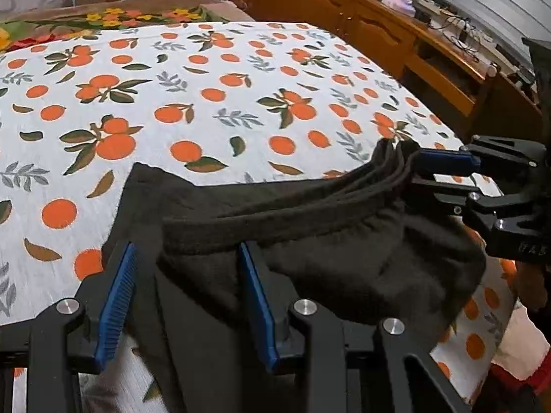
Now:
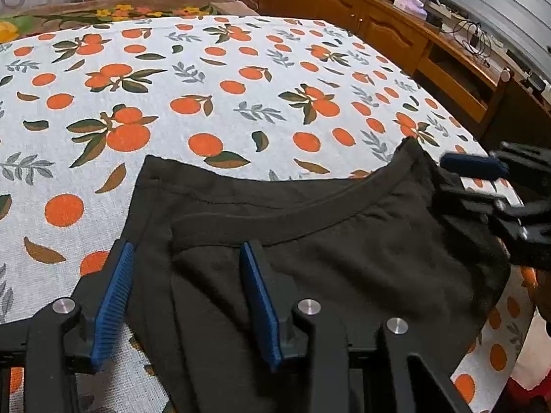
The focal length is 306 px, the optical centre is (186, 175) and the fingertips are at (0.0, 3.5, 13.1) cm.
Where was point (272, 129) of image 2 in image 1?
[249, 134]
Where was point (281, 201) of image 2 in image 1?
[257, 202]
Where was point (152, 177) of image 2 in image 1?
[139, 181]
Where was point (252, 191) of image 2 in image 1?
[229, 193]
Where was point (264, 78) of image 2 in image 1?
[244, 85]
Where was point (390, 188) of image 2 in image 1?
[375, 186]
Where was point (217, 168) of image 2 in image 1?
[196, 173]
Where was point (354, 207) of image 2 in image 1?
[340, 207]
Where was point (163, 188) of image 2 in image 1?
[149, 189]
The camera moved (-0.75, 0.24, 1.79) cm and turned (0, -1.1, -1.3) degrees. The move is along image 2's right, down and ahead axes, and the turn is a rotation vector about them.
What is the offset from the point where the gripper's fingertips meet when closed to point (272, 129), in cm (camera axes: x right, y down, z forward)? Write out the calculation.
Same point in image 1: (249, 134)
Lens distortion: too large to triangulate
Estimated depth ≈ 20.2 cm
Right of the camera ≈ 5.9 cm
Down from the camera ≈ -3.2 cm
Offset = (right, down, depth) - fingertips = (5.9, -3.2, 20.2) - (0.0, 3.5, 13.1) = (5.9, -6.7, 7.1) cm
If I closed now, would that point be between the fingertips? no
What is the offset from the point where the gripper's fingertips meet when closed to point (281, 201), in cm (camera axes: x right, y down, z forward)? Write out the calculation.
Same point in image 1: (257, 202)
Lens distortion: too large to triangulate
Estimated depth ≈ 15.1 cm
Right of the camera ≈ 4.9 cm
Down from the camera ≈ 1.3 cm
Offset = (right, down, depth) - fingertips = (4.9, 1.3, 15.1) - (0.0, 3.5, 13.1) = (4.9, -2.2, 2.0) cm
If I closed now, would that point be between the fingertips? no
